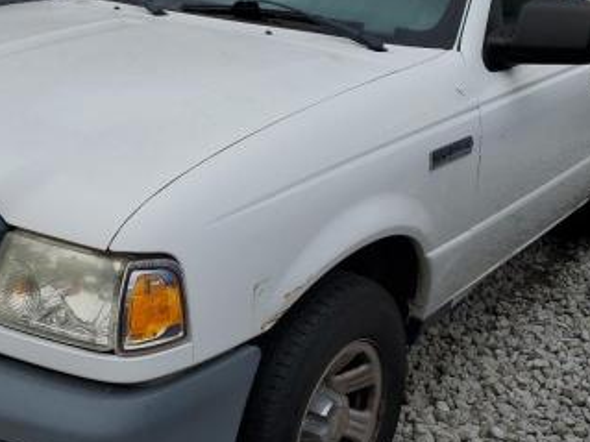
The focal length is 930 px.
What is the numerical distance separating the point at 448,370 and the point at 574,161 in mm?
943

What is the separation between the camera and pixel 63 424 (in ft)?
5.97

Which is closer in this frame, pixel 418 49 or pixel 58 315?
pixel 58 315

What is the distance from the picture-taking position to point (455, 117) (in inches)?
106

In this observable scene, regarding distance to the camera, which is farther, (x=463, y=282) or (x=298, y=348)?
(x=463, y=282)

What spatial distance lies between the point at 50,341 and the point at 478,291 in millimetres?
2909

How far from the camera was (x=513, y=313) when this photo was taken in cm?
424

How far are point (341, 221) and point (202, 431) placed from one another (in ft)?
2.03

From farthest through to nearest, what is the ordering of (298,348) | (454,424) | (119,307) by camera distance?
(454,424) > (298,348) > (119,307)

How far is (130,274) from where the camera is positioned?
71.7 inches

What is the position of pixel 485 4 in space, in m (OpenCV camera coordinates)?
(0.59, -0.67, 2.89)

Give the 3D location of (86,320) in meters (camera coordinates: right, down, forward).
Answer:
(-0.42, 0.20, 1.85)

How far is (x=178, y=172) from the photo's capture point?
1926 millimetres

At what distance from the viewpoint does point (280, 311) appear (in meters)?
2.12

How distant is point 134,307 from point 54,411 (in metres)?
0.26

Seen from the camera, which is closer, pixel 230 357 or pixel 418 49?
pixel 230 357

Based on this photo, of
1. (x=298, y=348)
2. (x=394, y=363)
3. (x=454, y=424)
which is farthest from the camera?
(x=454, y=424)

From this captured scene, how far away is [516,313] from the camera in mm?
4242

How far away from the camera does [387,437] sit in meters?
2.74

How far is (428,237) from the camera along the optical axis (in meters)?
2.68

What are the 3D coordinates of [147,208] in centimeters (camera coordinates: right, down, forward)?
(-30, -3, 184)

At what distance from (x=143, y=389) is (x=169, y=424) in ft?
0.29

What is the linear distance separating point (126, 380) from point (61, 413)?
0.14m
